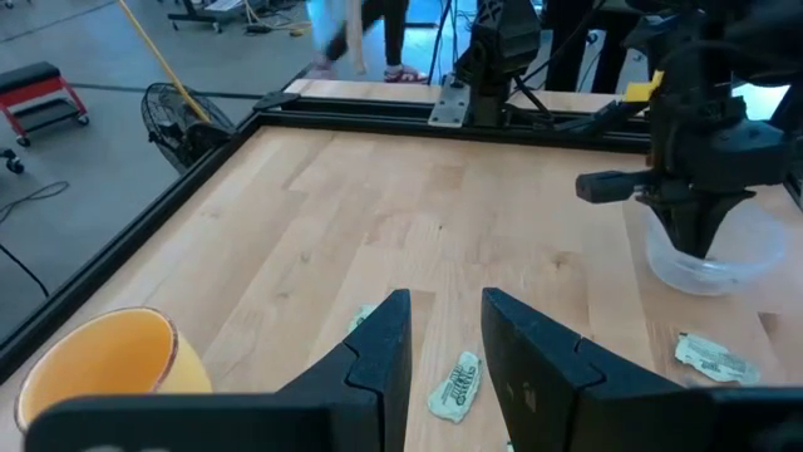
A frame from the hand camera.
Q1. distance left right from fingers to the orange cup at <123, 355>? [millimeters] Number only. Count right as positive.
A1. -201

Q2. depth of the orange cup at <123, 355>
[millimeters] Number only.
A2. 272

Q3. Where does the orange cup at <123, 355> lie vertically with respect to the gripper's line of approach, according to the wrist camera? [millimeters] Number only. Use signs: + is down.
A3. 118

